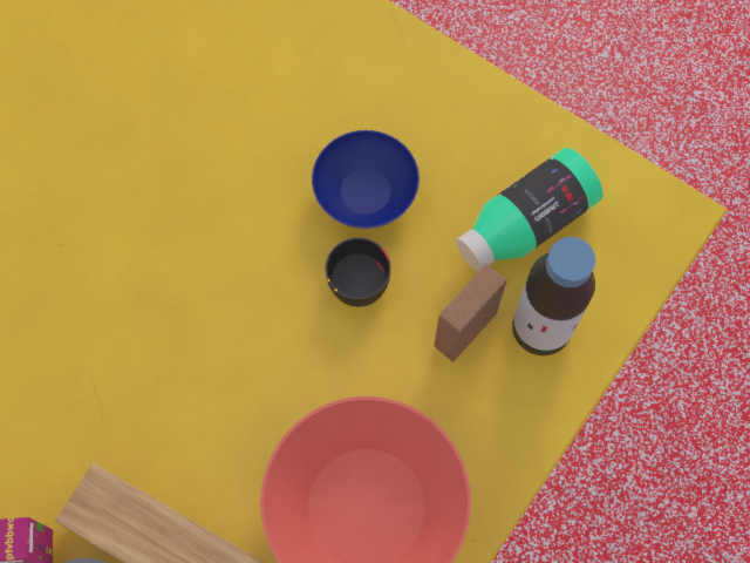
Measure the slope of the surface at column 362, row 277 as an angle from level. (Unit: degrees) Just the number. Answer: 0
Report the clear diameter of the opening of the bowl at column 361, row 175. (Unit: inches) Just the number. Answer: 3.2
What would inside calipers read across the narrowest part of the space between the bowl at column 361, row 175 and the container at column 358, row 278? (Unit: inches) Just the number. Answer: 0.3
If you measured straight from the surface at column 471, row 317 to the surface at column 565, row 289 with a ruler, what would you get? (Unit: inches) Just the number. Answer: 3.0
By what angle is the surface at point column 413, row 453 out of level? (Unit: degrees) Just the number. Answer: 50
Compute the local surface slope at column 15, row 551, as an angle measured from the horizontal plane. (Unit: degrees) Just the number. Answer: 1
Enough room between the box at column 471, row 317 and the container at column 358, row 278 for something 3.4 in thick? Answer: no
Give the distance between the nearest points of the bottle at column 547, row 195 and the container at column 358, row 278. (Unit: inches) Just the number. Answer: 2.1
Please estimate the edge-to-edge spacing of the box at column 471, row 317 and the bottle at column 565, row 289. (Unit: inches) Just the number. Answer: 0.5
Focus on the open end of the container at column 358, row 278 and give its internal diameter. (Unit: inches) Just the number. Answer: 1.8
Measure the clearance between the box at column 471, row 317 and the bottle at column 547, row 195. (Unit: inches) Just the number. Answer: 0.5
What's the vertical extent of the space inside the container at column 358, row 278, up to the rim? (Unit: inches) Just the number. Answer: 1.0
